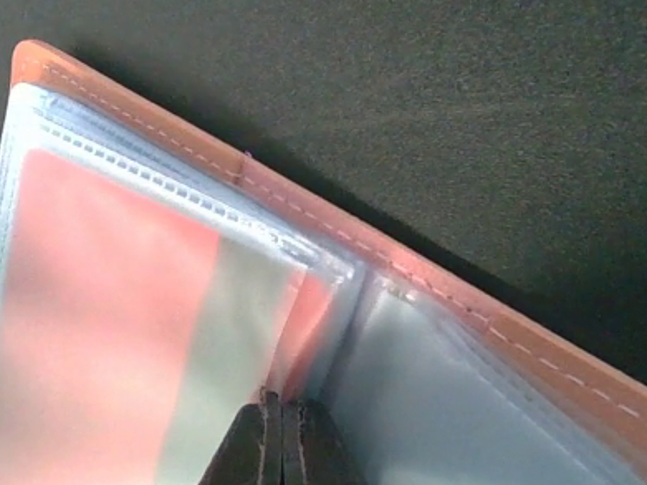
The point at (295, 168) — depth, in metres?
Approximately 0.097 m.
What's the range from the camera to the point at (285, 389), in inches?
That's 3.5 in.
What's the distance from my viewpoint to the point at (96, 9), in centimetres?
The camera is 11.6 cm from the point at (96, 9).
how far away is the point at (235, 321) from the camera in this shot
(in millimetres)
The depth is 90 mm.
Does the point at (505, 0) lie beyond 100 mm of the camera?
no
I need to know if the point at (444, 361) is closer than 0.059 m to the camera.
no
